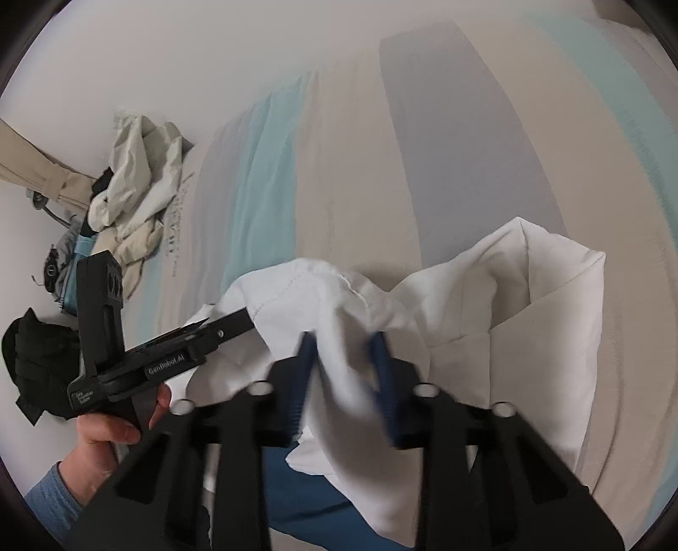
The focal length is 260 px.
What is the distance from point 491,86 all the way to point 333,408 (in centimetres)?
36.7

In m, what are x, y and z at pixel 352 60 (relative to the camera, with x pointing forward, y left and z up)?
(0.349, -0.013, 0.389)

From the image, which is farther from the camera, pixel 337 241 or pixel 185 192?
pixel 185 192

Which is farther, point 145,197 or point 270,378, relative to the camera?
point 145,197

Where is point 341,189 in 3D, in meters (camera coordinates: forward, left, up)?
(0.295, 0.004, 0.104)

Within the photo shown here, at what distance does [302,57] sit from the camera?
0.388 m

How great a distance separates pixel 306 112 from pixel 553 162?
0.369m

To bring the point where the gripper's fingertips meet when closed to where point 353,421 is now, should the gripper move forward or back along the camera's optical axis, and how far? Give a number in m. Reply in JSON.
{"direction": "back", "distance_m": 0.024}

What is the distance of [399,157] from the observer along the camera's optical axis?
0.871 ft

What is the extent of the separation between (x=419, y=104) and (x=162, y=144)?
0.685 meters

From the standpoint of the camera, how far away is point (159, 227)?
528 millimetres

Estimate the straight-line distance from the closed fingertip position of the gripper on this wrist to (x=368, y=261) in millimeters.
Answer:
137

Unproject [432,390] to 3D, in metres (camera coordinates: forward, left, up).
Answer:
(0.078, -0.029, -0.037)

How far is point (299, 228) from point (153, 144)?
1.977 feet

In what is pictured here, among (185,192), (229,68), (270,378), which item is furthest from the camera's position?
(185,192)

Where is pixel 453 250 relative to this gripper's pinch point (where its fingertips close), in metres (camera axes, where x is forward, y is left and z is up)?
(0.086, -0.094, 0.060)

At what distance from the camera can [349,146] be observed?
0.306 meters

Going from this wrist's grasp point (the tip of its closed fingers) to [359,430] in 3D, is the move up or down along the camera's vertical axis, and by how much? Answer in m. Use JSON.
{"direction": "down", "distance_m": 0.032}

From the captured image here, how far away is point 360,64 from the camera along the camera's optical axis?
0.336 metres

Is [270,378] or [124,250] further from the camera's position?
[124,250]

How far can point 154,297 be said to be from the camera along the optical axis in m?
0.510

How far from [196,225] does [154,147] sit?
1.168 ft

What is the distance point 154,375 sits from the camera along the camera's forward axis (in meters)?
0.133

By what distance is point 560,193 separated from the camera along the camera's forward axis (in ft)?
0.572

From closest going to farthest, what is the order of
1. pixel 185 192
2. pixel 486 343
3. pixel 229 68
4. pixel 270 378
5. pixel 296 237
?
pixel 270 378, pixel 486 343, pixel 296 237, pixel 229 68, pixel 185 192

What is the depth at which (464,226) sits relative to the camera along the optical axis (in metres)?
0.215
